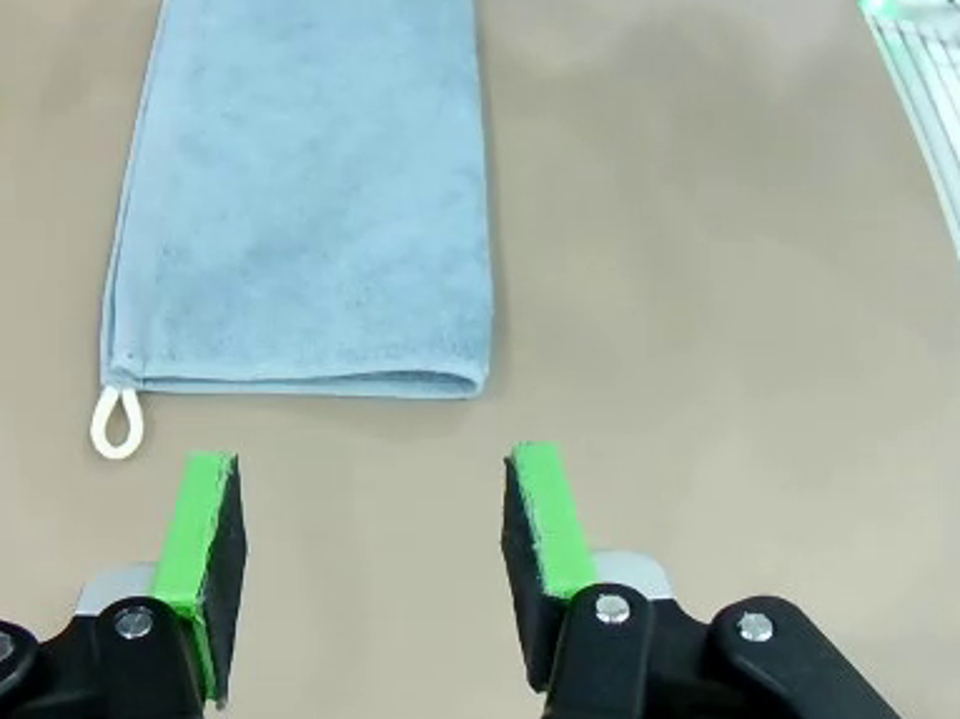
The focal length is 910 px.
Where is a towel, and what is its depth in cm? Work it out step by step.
Location: (314, 141)
Opposite edges: (129, 163), (487, 180)
Size in the image = sqrt((487 - 129)^2 + (180 - 163)^2) = 358 px
Real size: about 17.9 cm
Distance = focal length * real size / size in the image = 910 * 17.9 / 358 = 45.5 cm
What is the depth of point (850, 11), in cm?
57.7
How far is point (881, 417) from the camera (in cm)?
41.4
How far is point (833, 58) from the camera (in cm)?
54.7
